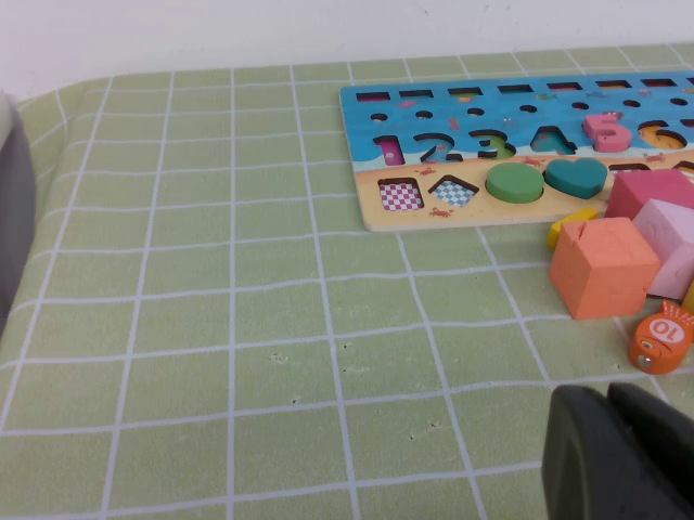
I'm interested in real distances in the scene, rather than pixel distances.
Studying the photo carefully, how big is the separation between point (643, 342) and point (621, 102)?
0.26 meters

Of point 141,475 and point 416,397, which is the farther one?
point 416,397

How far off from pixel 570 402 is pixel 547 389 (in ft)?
0.64

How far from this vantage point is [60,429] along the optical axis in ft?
0.89

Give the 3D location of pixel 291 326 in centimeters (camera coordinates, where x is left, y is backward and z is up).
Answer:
(2.8, -31.7, -2.9)

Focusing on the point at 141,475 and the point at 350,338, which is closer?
the point at 141,475

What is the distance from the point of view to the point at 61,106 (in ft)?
1.72

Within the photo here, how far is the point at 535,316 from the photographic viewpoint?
0.32 meters

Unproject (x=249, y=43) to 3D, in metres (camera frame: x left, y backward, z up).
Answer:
(0.082, -0.547, 0.184)

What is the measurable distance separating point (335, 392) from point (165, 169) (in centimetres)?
21.4

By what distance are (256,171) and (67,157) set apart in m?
0.13

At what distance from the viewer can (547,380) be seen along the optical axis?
0.29 meters

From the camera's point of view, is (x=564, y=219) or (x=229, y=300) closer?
(x=229, y=300)

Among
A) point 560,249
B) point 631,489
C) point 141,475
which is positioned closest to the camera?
point 631,489

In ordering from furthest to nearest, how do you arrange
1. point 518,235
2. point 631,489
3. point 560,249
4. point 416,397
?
point 518,235 > point 560,249 > point 416,397 > point 631,489

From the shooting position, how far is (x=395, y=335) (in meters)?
0.31

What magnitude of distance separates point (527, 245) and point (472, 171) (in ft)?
0.24

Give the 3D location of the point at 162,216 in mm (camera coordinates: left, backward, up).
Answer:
(109, -386, 29)

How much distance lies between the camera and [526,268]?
0.35 m

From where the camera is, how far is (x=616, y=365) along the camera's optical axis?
30.1 centimetres

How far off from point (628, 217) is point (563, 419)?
276 mm

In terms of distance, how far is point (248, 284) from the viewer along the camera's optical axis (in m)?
0.34

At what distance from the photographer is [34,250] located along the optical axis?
0.36 metres
